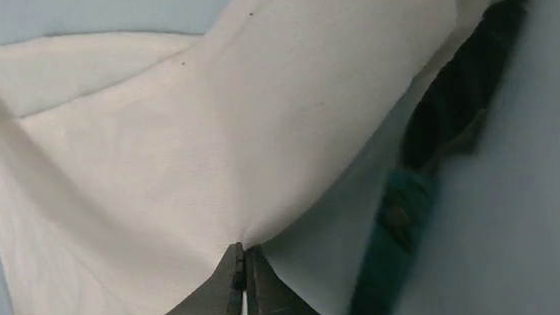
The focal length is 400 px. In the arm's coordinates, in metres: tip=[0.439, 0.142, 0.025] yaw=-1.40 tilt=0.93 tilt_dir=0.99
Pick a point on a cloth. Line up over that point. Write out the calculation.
Cloth: at (124, 177)
Where the gripper would land: (258, 249)
Offset right in the picture: about -0.095 m
Offset up in the picture: about 0.015 m
Picture right, in the arm's axes = (cos(yaw), sin(yaw)) = (cos(-1.40), sin(-1.40)) = (0.170, -0.985)
Picture up, in the arm's axes = (-sin(yaw), cos(yaw)) = (0.985, 0.170)
Move = offset right * picture right + offset up * picture up = -0.095 * (0.170, -0.985) + 0.015 * (0.985, 0.170) = (-0.001, 0.096) m
Target = tip + move = (0.439, 0.142) + (-0.001, 0.096) = (0.438, 0.238) m
Distance to move = sqrt((-0.001)^2 + 0.096^2) = 0.096 m
Lined up before the move (within 0.02 m)? 0.096 >= 0.02, so no
